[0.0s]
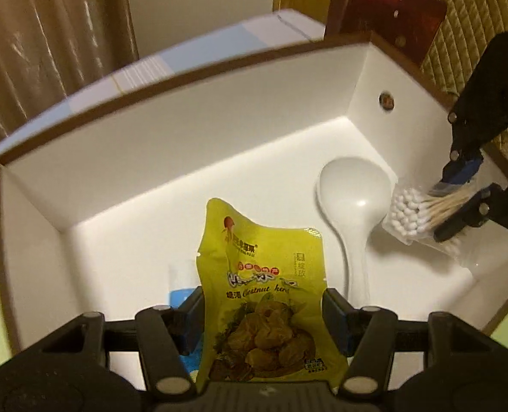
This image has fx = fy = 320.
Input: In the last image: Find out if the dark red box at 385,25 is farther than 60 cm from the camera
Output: No.
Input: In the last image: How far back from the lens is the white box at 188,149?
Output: 27.5 cm.
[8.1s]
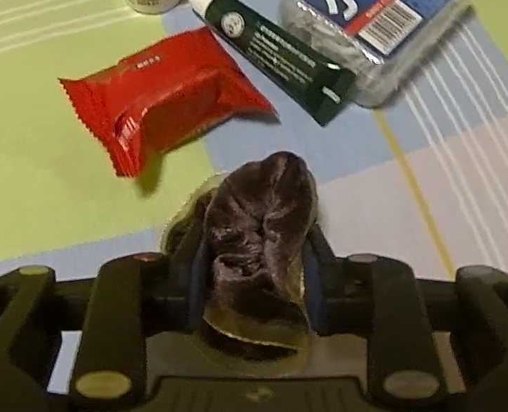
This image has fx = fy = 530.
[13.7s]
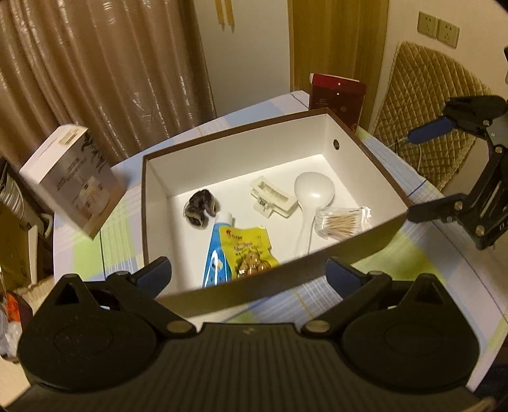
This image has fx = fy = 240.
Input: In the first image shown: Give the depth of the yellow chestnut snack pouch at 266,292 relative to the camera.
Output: 16.0 cm.
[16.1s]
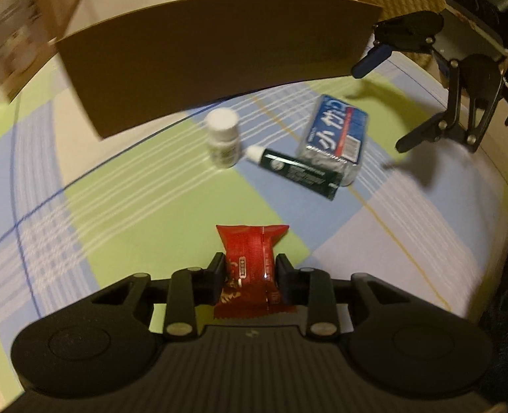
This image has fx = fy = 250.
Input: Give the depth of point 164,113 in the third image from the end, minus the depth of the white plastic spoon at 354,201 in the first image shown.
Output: -9.3 cm.
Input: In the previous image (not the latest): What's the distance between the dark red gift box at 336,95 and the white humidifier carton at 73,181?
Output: 50.8 cm.
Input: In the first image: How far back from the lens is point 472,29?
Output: 56.6 cm.
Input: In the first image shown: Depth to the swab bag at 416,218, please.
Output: 19.4 cm.
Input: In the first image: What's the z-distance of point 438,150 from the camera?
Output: 25.1 cm.
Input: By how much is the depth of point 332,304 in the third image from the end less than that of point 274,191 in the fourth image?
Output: 9.2 cm.
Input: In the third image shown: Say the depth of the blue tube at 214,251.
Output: 35.4 cm.
